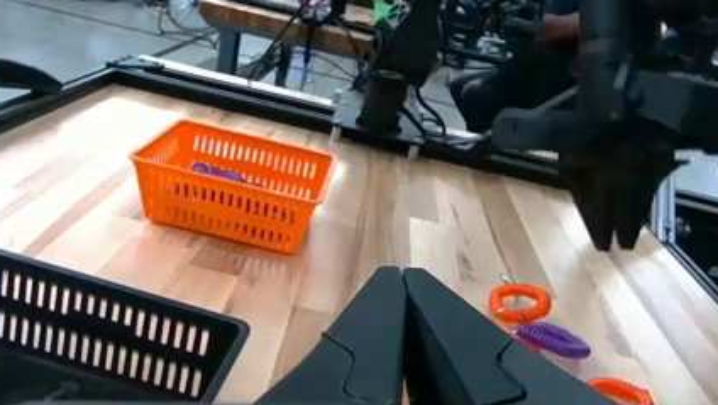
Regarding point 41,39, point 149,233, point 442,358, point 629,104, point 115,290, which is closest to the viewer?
point 442,358

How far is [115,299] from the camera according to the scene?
11.05 inches

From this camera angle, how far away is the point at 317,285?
0.419 metres

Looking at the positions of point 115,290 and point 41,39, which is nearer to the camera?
point 115,290

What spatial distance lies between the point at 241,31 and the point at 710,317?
4.525 feet

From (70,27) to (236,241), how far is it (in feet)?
13.345

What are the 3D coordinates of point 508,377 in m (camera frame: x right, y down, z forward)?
(0.018, 0.021, 0.065)

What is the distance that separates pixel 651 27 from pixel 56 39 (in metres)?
4.008

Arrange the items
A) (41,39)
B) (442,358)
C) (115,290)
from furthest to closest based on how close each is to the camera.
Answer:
(41,39), (115,290), (442,358)

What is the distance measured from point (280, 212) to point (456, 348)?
1.189ft

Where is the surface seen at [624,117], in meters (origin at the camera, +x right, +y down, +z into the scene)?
(0.181, -0.058, 0.373)

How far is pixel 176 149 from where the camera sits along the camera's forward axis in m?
0.506

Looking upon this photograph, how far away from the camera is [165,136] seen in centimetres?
48.3

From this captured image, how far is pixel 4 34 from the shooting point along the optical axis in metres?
3.503

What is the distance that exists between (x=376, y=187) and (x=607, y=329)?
0.281m

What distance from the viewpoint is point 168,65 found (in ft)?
2.671

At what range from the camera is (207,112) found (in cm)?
72.7

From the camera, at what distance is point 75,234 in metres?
0.409

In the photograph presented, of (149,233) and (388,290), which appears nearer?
(388,290)

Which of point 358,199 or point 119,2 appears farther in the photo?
point 119,2

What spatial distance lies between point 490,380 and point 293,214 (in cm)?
36.9

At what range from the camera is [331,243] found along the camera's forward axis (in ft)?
1.594

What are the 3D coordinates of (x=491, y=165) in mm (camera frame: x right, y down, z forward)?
(185, -52, 766)
